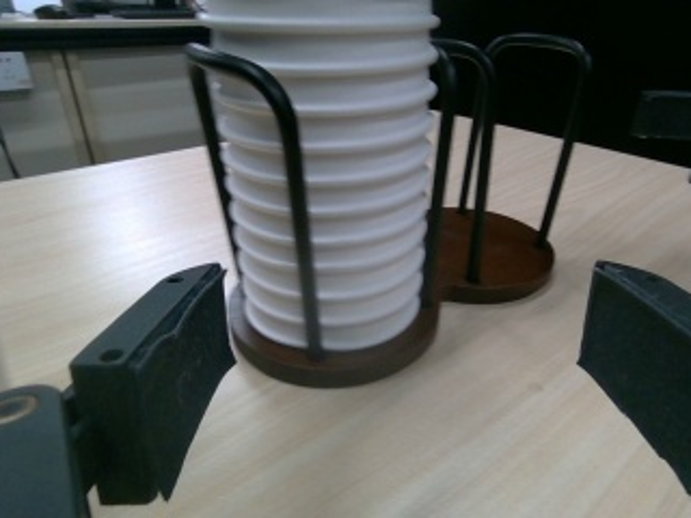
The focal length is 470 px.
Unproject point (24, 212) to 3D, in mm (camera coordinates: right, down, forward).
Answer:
(-244, -36, 361)

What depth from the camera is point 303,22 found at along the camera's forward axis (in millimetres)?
137

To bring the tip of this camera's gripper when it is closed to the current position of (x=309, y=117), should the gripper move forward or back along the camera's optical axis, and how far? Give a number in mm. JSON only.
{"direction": "forward", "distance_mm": 40}

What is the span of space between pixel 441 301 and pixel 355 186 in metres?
0.111

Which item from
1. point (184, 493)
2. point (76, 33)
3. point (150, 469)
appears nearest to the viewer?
point (150, 469)

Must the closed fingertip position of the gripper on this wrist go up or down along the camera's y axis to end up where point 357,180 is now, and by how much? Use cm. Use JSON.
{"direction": "up", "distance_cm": 3.4}

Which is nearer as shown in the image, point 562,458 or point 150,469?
point 150,469

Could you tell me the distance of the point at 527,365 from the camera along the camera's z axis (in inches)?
8.25

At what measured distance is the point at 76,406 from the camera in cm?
6.6

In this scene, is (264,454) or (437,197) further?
(437,197)

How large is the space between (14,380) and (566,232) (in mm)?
335

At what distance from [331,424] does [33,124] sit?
1388mm

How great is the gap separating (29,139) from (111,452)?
4.787 feet

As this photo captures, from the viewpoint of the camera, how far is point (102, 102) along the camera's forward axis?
4.323 feet

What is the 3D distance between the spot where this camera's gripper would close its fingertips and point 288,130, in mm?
62

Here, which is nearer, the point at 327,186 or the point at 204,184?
the point at 327,186

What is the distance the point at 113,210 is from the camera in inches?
14.48

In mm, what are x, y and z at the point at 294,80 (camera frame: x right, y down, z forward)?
(-16, -56, 148)

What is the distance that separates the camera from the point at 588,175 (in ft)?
1.431

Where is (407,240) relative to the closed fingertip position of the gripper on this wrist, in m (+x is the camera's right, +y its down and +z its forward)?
(0.012, -0.014, 0.081)

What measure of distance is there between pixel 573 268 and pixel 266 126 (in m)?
0.217

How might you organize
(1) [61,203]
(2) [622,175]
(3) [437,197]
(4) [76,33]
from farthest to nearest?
(4) [76,33], (2) [622,175], (1) [61,203], (3) [437,197]

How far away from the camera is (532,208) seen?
14.67 inches

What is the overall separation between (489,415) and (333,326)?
0.236ft

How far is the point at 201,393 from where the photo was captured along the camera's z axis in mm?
85

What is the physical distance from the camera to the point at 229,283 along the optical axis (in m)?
0.271

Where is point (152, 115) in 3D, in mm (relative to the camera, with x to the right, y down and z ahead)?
(-581, -433, 1419)
